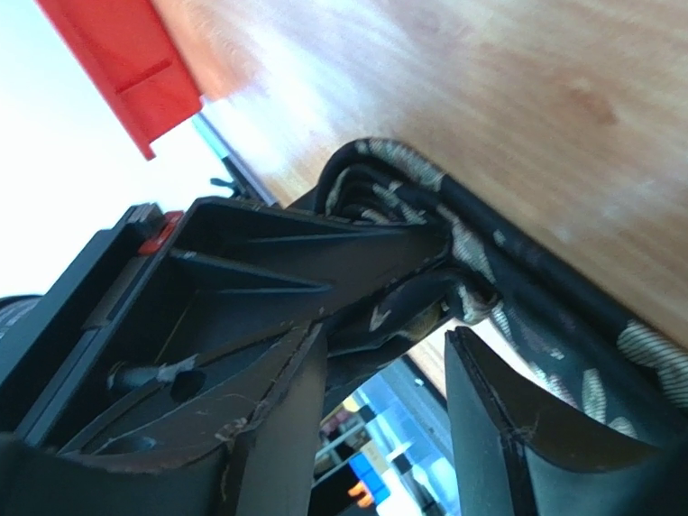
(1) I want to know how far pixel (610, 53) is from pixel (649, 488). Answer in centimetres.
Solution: Approx. 6.3 centimeters.
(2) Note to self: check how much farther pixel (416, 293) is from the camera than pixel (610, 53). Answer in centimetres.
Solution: Approx. 7.7 centimeters.
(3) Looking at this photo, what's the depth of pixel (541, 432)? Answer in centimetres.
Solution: Approx. 7.4 centimeters.
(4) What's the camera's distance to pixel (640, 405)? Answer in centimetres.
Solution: Approx. 11.2 centimeters.
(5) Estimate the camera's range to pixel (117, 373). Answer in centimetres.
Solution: Approx. 14.8 centimeters.
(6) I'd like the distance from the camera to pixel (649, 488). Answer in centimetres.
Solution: Approx. 3.7 centimeters.
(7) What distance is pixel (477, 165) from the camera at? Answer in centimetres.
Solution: Approx. 13.5 centimeters.
